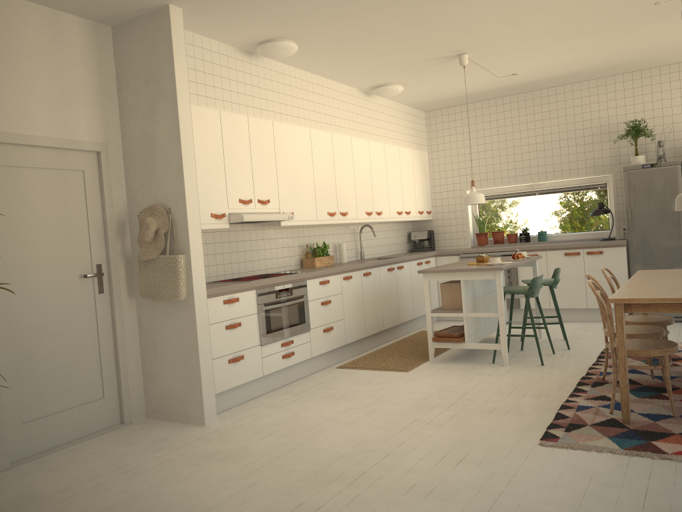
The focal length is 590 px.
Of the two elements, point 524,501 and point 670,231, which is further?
point 670,231

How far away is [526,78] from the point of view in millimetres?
6895

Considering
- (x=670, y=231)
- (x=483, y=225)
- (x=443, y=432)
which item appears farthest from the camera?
(x=483, y=225)

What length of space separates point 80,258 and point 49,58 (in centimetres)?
134

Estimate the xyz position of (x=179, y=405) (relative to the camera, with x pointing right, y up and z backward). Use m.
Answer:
(-1.15, -1.09, -4.21)

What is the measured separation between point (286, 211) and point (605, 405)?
3.09 metres

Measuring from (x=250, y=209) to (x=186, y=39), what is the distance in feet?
4.67

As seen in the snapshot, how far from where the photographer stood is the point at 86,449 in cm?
379

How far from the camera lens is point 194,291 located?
13.3 feet

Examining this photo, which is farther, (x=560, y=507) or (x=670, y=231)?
(x=670, y=231)

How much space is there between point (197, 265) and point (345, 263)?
2.74 meters

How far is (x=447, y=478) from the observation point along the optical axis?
115 inches

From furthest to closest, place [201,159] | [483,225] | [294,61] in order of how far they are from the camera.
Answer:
[483,225] > [294,61] > [201,159]

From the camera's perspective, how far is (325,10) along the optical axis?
4349 mm

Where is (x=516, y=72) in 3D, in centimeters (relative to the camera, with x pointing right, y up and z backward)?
(196, 200, -658)

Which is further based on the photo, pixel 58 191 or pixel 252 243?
pixel 252 243

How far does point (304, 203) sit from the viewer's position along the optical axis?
572cm

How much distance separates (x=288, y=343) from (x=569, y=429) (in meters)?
2.38

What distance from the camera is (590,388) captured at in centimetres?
419

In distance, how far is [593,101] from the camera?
7.23 meters

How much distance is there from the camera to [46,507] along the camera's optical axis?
2948 millimetres

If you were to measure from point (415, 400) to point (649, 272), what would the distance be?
6.98ft

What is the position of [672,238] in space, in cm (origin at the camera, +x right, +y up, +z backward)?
(360, 14, -642)
